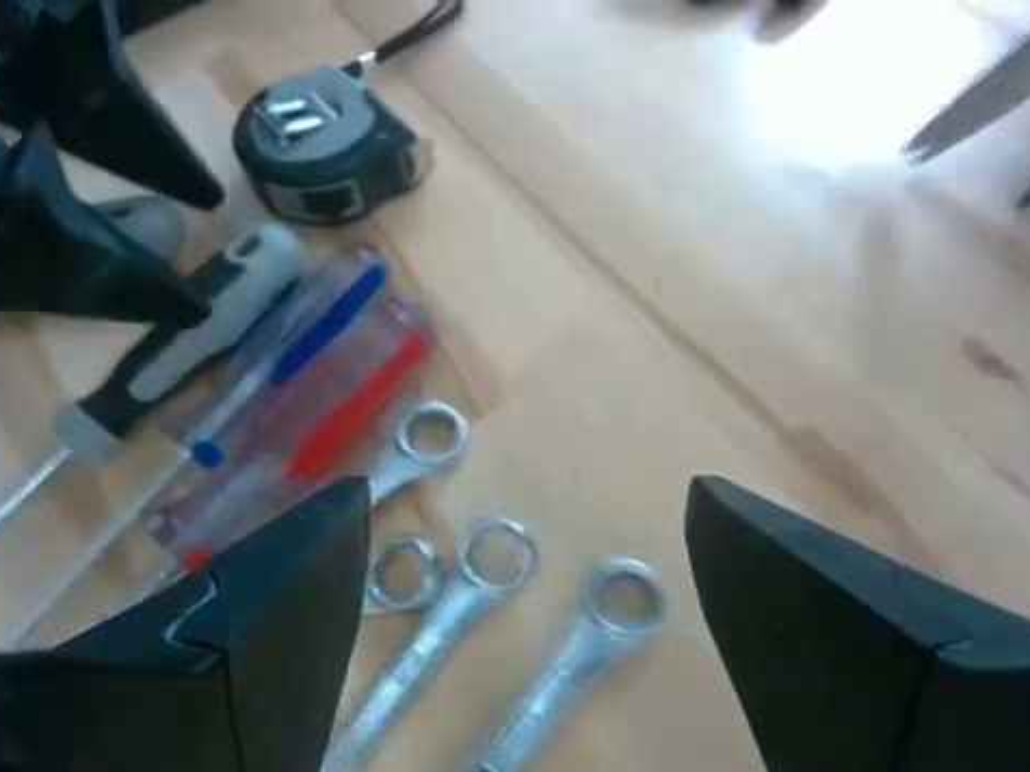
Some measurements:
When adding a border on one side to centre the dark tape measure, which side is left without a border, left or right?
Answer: right
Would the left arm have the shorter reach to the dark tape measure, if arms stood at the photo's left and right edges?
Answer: yes
